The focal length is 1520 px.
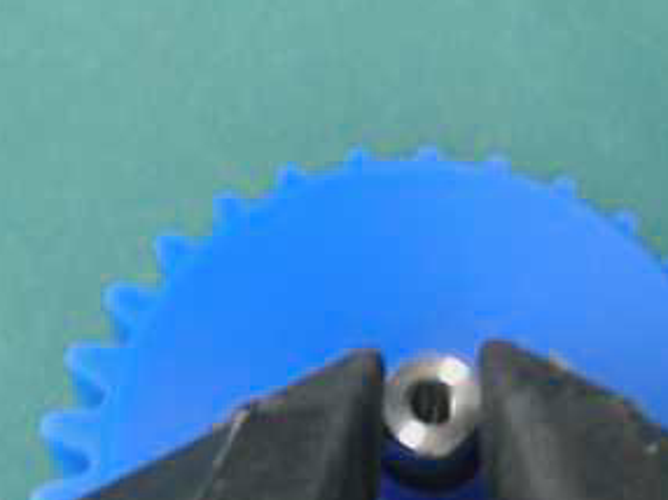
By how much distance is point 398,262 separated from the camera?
6.62 inches

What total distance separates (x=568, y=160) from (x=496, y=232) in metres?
0.051

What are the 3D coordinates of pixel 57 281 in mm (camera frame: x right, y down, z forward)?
(-38, 4, 211)

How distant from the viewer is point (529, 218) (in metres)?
0.171

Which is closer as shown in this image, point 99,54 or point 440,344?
point 440,344

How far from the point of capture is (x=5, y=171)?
0.718 feet

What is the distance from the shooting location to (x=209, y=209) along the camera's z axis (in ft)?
0.706

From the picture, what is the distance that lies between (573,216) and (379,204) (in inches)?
0.86

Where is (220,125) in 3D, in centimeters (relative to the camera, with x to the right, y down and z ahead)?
(-1.6, -1.8, 22.1)

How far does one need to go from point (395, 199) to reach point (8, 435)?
0.212 ft

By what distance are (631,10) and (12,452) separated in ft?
0.363

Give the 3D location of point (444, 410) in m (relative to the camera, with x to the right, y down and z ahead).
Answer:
(0.012, 0.018, 0.167)

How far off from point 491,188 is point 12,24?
0.298 ft

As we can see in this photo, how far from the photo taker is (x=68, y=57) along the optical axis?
0.227 metres

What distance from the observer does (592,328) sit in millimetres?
165

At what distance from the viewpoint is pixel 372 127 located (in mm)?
221

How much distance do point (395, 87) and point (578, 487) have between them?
0.125 meters

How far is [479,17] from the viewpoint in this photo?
0.229m

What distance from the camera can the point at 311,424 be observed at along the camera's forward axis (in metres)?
0.127
